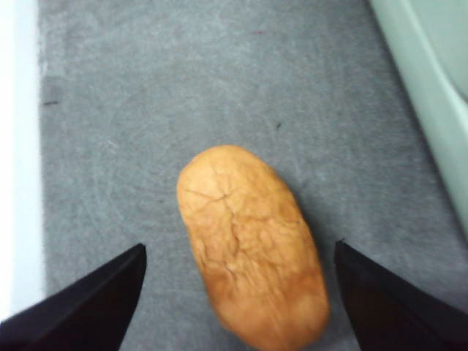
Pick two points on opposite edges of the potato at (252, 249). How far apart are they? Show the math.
True size ≈ 4.8 cm
Endpoints: (199, 268), (309, 230)
Apparent size = √((309 − 199)² + (268 − 230)²) = 116 px
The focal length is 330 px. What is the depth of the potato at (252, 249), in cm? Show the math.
Depth = focal length × true size ÷ apparent size = 330 × 4.8 ÷ 116 = 13.7 cm
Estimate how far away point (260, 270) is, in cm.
12.7
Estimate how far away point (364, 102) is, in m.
0.195
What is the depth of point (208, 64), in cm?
21.0
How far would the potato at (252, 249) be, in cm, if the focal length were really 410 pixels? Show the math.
Depth = focal length × true size ÷ apparent size = 410 × 4.8 ÷ 116 = 17.0 cm
